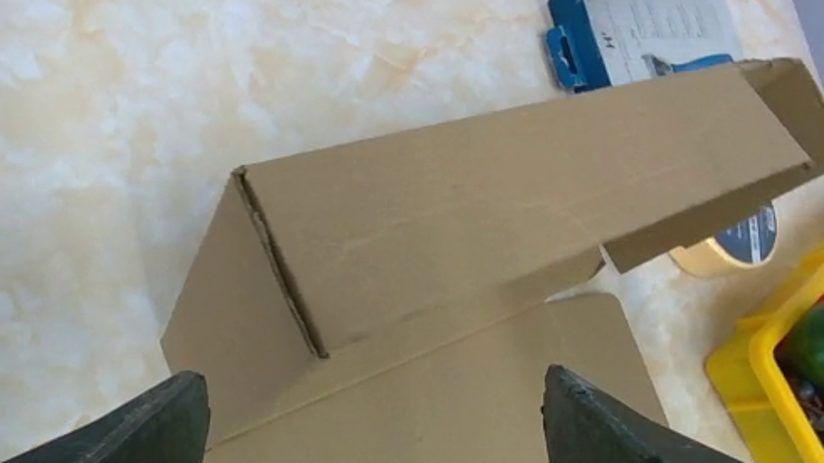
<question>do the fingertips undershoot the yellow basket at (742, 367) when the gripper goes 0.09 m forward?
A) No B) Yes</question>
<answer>B</answer>
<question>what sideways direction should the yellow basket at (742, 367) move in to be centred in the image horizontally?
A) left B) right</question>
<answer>A</answer>
